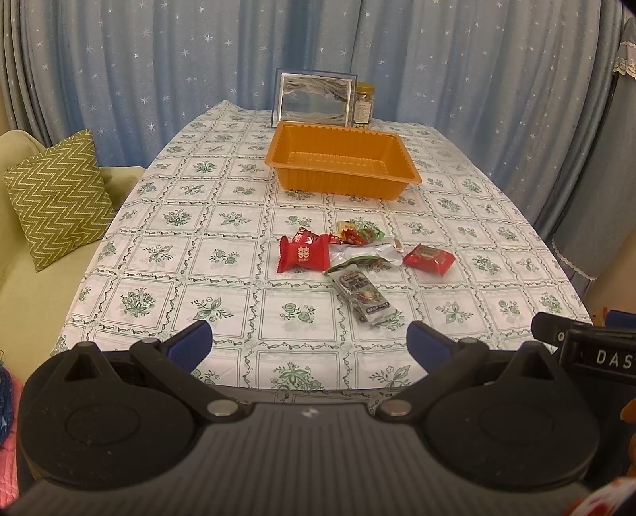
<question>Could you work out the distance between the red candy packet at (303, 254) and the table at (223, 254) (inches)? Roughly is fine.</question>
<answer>4 inches</answer>
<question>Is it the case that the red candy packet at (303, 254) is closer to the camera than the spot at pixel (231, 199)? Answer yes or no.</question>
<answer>yes</answer>
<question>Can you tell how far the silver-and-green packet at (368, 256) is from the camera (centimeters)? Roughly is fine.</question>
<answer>38 centimeters</answer>
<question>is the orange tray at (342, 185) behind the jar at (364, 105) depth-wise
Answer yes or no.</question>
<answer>no</answer>
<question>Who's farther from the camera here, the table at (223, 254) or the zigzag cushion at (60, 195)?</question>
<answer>the zigzag cushion</answer>
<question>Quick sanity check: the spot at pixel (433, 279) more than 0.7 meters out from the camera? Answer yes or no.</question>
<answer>no</answer>
